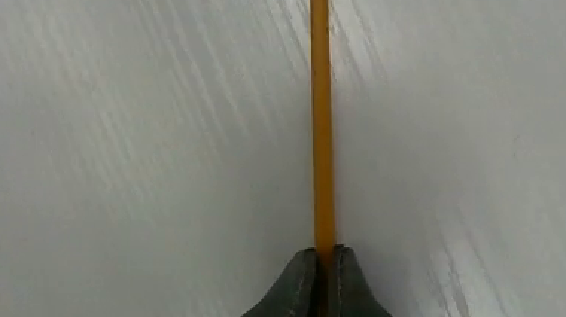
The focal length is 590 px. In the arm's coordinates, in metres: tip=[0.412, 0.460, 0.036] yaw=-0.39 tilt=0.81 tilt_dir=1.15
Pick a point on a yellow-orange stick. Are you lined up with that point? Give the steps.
Yellow-orange stick: at (322, 131)
Where the gripper would land if lowered vertically: (326, 259)
Offset right in the image: about 0.000 m
Offset up in the image: about 0.032 m
Image right, in the arm's axes = (cos(yaw), sin(yaw)) = (cos(-0.39), sin(-0.39)) = (0.925, -0.380)
Image up, in the arm's axes = (-sin(yaw), cos(yaw)) = (0.380, 0.925)
Move = offset right * image right + offset up * image up = 0.000 * (0.925, -0.380) + 0.032 * (0.380, 0.925) = (0.012, 0.030) m
New position = tip + move = (0.412, 0.460) + (0.012, 0.030) = (0.424, 0.490) m
Distance to move = sqrt(0.012^2 + 0.030^2) = 0.032 m
Lined up (within 0.02 m)? 0.032 >= 0.02, so no
